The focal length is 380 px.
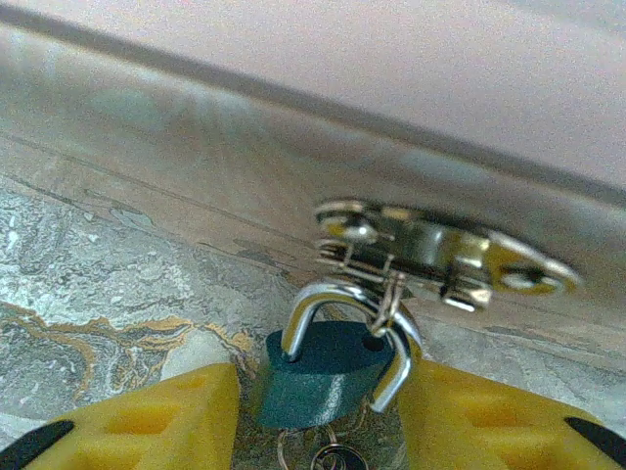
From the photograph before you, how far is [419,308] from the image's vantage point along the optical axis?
0.10 metres

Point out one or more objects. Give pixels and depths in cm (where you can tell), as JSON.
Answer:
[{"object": "grey marbled table", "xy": [88, 255], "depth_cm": 10.7}, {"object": "small teal metal padlock", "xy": [320, 379], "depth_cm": 6.8}, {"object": "shiny metal hasp", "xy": [431, 245], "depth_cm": 4.7}, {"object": "key", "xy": [336, 457]}]

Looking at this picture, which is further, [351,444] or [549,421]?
[351,444]

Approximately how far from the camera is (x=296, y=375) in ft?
0.22

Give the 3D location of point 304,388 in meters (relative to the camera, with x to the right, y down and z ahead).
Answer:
(-0.002, 0.028, 0.070)

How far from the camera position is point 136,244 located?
0.11 m

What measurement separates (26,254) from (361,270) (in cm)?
9.9

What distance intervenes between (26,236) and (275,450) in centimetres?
9.0

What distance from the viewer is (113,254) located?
107 millimetres

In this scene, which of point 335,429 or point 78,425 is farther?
point 335,429

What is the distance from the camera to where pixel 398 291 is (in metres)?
0.06

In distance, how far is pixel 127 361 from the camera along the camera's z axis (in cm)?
10.0

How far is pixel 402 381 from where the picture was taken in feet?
0.24

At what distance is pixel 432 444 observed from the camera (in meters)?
0.07

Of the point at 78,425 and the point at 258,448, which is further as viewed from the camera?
the point at 258,448

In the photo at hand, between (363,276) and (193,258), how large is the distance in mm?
62

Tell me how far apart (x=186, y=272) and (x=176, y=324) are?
14 mm

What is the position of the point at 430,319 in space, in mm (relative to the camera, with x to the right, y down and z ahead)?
(33, 24, 107)
